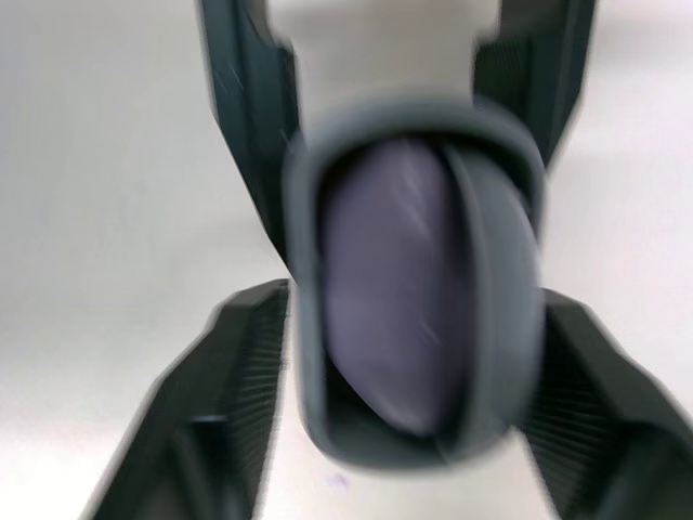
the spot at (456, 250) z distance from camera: 5.9 centimetres
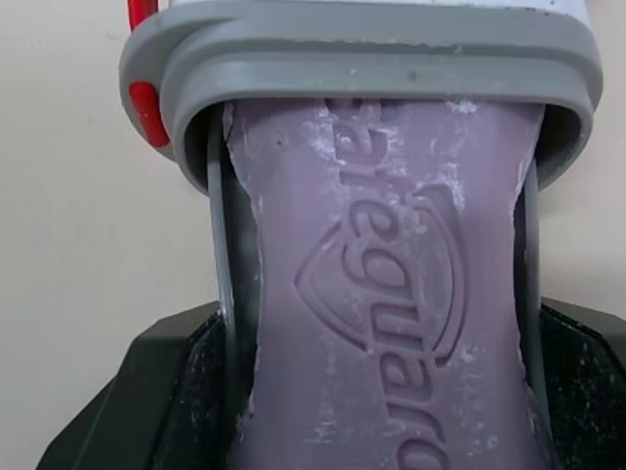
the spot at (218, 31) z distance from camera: 7.8 centimetres
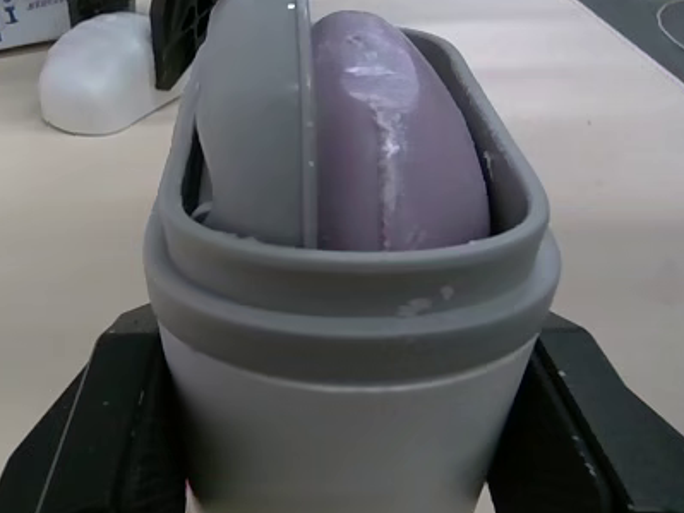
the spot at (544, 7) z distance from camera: 38.2 centimetres
